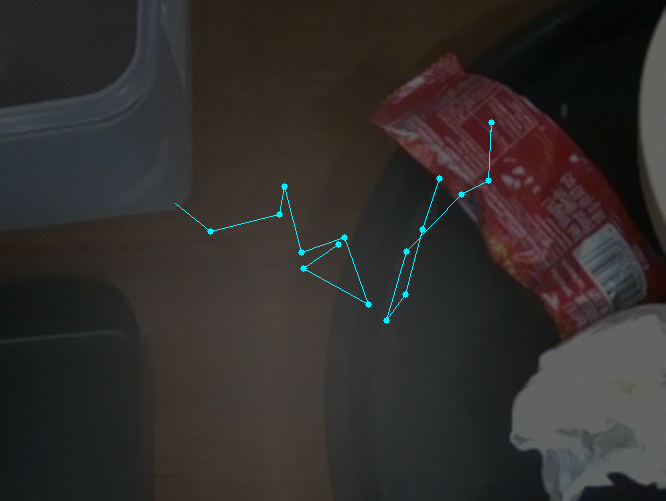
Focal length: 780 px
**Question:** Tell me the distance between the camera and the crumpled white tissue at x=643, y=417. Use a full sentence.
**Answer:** From the viewpoint of this photo, the crumpled white tissue at x=643, y=417 is 244 millimeters away.

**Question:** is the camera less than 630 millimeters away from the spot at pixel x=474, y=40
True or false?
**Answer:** True.

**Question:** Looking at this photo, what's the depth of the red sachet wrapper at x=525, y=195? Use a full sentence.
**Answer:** The red sachet wrapper at x=525, y=195 lies at roughly 278 millimeters from the camera.

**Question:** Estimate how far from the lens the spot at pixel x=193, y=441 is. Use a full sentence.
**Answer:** Along the camera's viewing axis, the spot at pixel x=193, y=441 is 286 millimeters out.

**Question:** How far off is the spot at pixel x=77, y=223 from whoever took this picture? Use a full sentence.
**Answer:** In this image, the depth of the spot at pixel x=77, y=223 is roughly 322 millimeters.

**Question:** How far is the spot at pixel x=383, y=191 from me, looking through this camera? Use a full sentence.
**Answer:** The spot at pixel x=383, y=191 lies at roughly 294 millimeters from the camera.

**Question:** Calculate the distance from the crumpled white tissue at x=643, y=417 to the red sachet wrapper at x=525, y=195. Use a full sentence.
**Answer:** The real-world distance between the crumpled white tissue at x=643, y=417 and the red sachet wrapper at x=525, y=195 is approximately 85 millimeters.

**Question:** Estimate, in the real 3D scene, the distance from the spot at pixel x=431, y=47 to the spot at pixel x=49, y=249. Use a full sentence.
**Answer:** The distance from the spot at pixel x=431, y=47 to the spot at pixel x=49, y=249 is 182 millimeters.

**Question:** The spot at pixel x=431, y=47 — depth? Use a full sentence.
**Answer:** In this image, the depth of the spot at pixel x=431, y=47 is roughly 342 millimeters.

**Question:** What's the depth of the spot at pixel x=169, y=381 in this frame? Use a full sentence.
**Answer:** The estimated depth of the spot at pixel x=169, y=381 from the camera is 295 millimeters.

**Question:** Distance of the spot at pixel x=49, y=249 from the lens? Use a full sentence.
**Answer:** The z-distance from the camera to the spot at pixel x=49, y=249 is 319 millimeters.

